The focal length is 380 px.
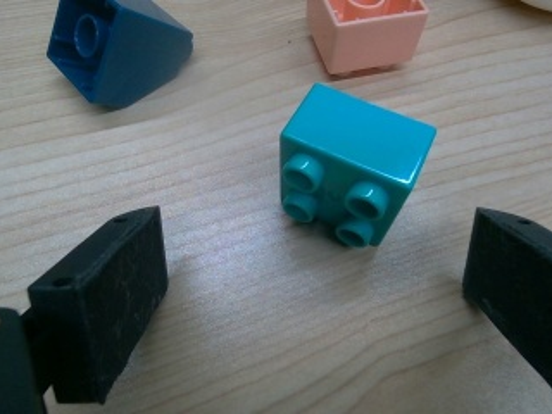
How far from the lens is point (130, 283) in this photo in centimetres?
7.3

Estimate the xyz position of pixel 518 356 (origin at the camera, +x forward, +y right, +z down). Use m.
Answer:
(0.092, 0.061, 0.037)

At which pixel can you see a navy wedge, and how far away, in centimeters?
(116,47), 11.5 centimeters

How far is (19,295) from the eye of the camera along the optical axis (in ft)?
0.333

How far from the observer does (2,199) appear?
0.116 m

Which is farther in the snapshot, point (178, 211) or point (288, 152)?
point (178, 211)

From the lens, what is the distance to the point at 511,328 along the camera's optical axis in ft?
0.243

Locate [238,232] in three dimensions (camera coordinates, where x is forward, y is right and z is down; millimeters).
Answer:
(110, -11, 7)

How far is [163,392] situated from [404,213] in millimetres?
81

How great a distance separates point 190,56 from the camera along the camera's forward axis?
14.5 centimetres

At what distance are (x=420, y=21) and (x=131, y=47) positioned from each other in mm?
93

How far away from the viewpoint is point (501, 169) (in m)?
0.119

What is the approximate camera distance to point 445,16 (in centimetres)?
15.5

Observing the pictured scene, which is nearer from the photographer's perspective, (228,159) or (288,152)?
(288,152)

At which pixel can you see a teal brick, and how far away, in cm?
(354,163), 8.2 cm

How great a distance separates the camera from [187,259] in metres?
0.106

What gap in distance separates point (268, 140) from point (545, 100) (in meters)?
0.101

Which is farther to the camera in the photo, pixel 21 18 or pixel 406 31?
pixel 21 18

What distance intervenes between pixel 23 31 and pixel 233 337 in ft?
0.494

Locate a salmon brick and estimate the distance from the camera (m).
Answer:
(366, 30), 0.119 m
